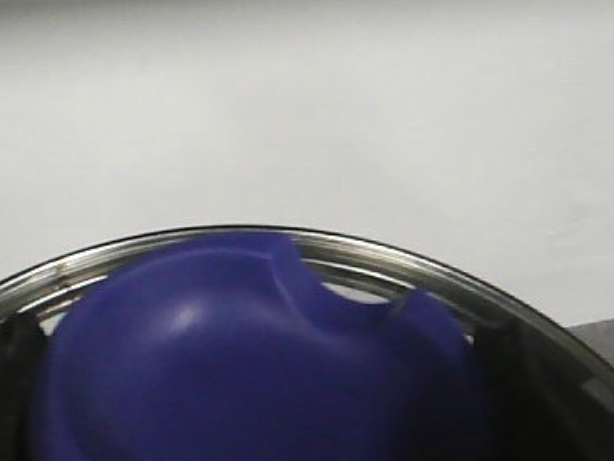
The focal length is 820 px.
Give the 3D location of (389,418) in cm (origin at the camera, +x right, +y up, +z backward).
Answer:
(1.1, -2.5, -11.6)

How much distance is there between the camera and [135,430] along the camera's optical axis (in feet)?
0.366

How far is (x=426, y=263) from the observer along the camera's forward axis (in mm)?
192

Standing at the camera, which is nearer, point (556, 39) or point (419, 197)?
point (556, 39)

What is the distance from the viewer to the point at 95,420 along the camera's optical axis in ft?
0.355

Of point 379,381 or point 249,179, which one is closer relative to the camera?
point 379,381

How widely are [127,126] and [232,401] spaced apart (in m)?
0.314

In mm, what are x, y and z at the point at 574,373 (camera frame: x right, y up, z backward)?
(54, -28, -175)

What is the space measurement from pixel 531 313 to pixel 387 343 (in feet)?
0.240

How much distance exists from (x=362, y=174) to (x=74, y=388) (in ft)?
1.219

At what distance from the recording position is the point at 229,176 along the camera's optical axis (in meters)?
0.446

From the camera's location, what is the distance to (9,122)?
0.392 meters

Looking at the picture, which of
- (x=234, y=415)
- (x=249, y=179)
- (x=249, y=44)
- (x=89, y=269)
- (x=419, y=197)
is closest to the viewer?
(x=234, y=415)

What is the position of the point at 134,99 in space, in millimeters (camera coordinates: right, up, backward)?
(-87, 65, -405)

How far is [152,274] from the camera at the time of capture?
0.123 metres

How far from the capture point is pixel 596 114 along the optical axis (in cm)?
49.5

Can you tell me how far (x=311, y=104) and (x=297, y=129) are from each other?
1.6 cm

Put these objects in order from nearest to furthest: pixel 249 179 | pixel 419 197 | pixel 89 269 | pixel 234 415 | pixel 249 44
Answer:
pixel 234 415 → pixel 89 269 → pixel 249 44 → pixel 249 179 → pixel 419 197

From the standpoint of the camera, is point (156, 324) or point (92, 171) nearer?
point (156, 324)

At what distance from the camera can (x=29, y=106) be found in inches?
15.35

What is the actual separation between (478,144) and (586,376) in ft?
1.051

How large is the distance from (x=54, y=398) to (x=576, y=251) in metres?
0.495

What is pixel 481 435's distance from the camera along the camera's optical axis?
0.349ft
